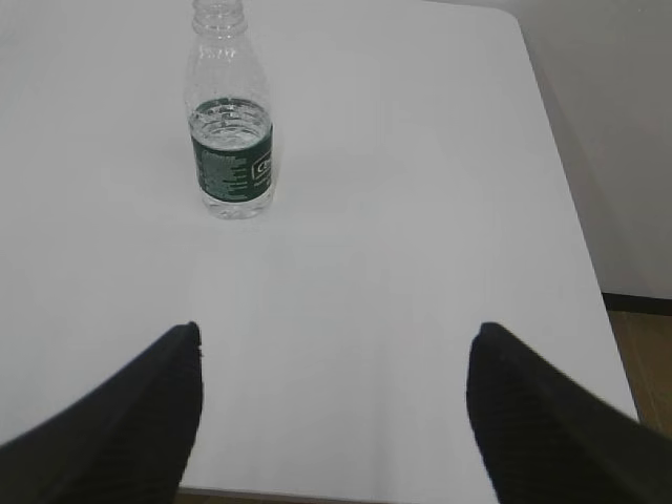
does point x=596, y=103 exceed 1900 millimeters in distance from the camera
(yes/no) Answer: No.
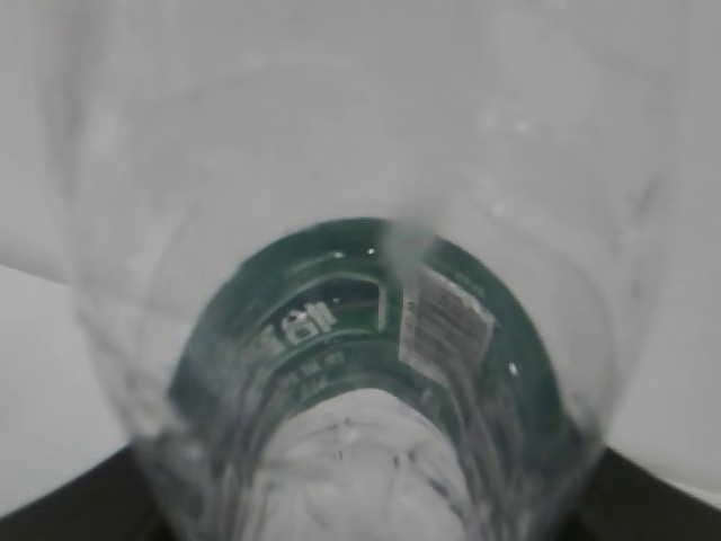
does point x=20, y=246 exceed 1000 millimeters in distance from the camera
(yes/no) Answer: No.
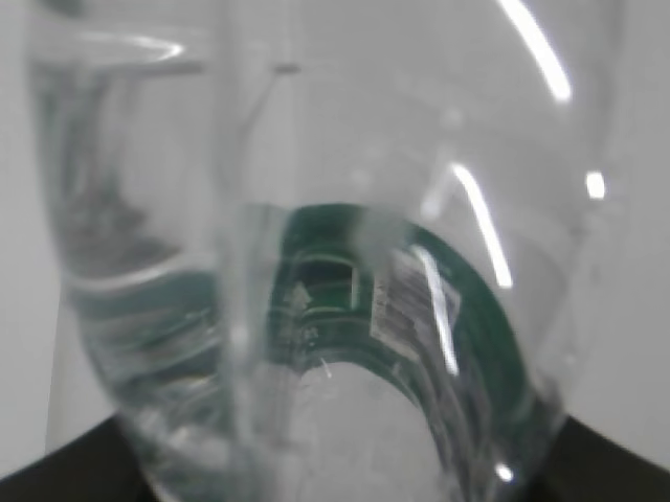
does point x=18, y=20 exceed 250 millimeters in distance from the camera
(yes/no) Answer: Yes.
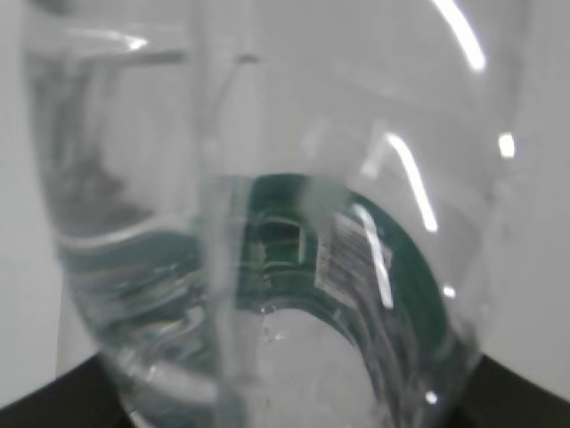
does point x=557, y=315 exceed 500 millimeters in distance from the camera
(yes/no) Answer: No.
